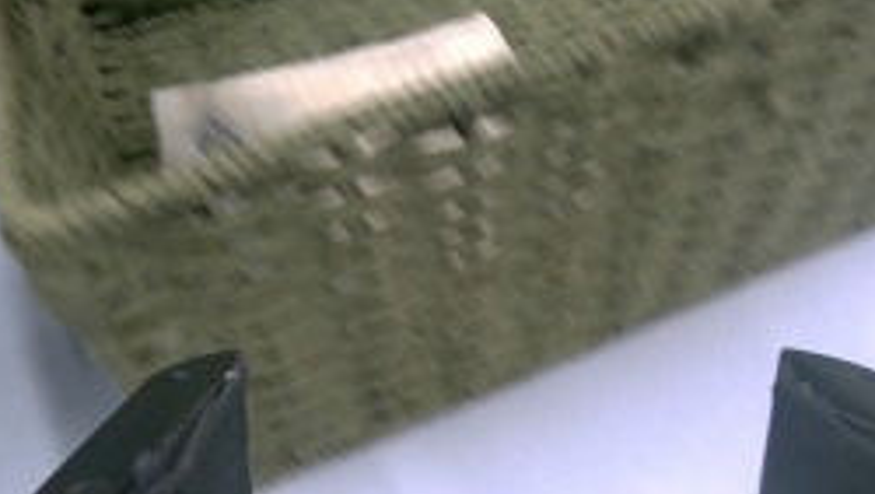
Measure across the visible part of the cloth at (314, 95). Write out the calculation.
True size ≈ 14.4 cm
Edge pixels: (160, 134), (509, 47)
Size in pixels = √((509 − 160)² + (134 − 47)²) = 360 px
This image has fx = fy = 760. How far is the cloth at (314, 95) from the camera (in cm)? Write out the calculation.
Distance = focal length × true size ÷ size in pixels = 760 × 14.4 ÷ 360 = 30.4 cm
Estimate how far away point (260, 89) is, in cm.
28.7
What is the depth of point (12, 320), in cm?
27.3
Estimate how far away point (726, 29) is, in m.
0.162
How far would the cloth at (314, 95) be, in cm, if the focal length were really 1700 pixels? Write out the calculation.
Distance = focal length × true size ÷ size in pixels = 1700 × 14.4 ÷ 360 = 68.0 cm
